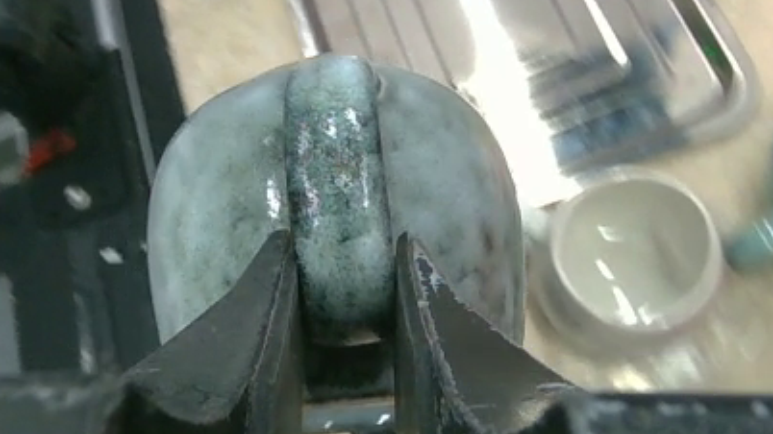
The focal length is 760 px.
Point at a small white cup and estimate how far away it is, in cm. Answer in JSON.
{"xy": [623, 258], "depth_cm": 44.0}
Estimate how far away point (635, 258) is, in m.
0.439
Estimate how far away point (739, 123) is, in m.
0.457
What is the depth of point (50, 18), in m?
0.486
